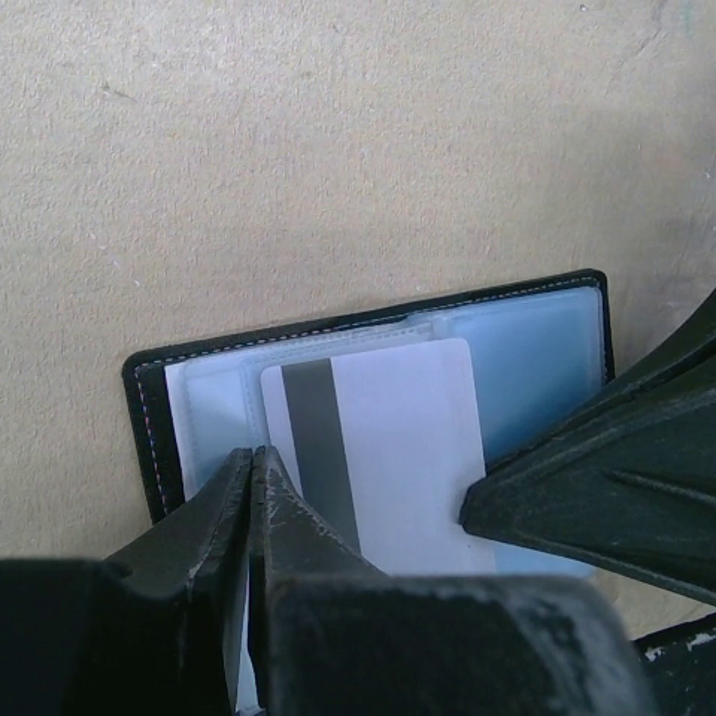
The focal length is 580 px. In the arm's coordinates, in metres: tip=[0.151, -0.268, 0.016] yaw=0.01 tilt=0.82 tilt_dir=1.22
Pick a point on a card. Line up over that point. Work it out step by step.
Card: at (373, 428)
Spot straight below the gripper: (242, 453)
Gap right in the image ≈ 0.033 m
Gap up in the image ≈ 0.007 m
Image right, in the arm's axes = (cos(yaw), sin(yaw)) = (cos(0.01), sin(0.01)) = (1.000, 0.010)
Image up, in the arm's axes = (-sin(yaw), cos(yaw)) = (-0.010, 1.000)
Move = gap right × image right + gap up × image up = 0.033 × (1.000, 0.010) + 0.007 × (-0.010, 1.000) = (0.033, 0.007) m
Goal = tip + move = (0.151, -0.268) + (0.033, 0.007) = (0.184, -0.261) m
Length of the move = √(0.033² + 0.007²) = 0.034 m
Lined up before moving (within 0.02 m)? 0.034 ≥ 0.02, so no
